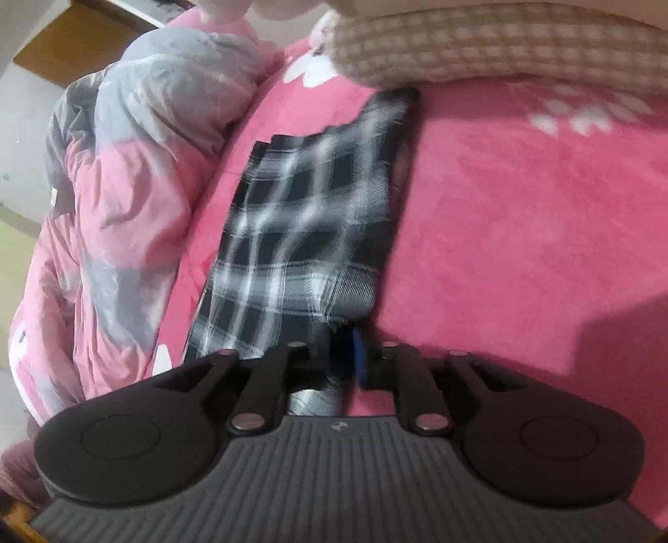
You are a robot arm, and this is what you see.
Work out which of the spot at (554, 317) and the spot at (210, 247) is closer to the camera.
The spot at (554, 317).
does the spot at (495, 75) sit closer to the lens than the spot at (545, 214) does
No.
Can you see whether the spot at (309, 380) or the spot at (433, 145) is farther from the camera?
The spot at (433, 145).
I want to know how far the spot at (545, 214) is from the spot at (433, 145).
8.6cm.
Are the camera and the spot at (466, 259) separated by more than 7cm?
Yes.
Based on this photo, what's the distance between the spot at (495, 75) and the spot at (309, 380)?
19.0cm.
